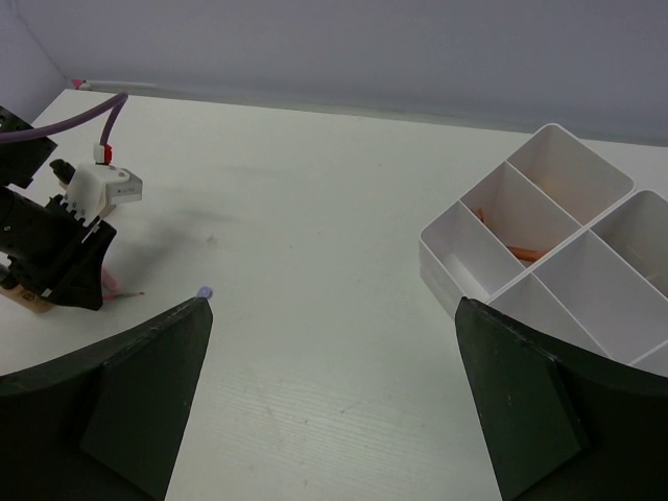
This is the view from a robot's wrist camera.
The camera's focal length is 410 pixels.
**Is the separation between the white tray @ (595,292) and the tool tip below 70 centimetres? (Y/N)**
Y.

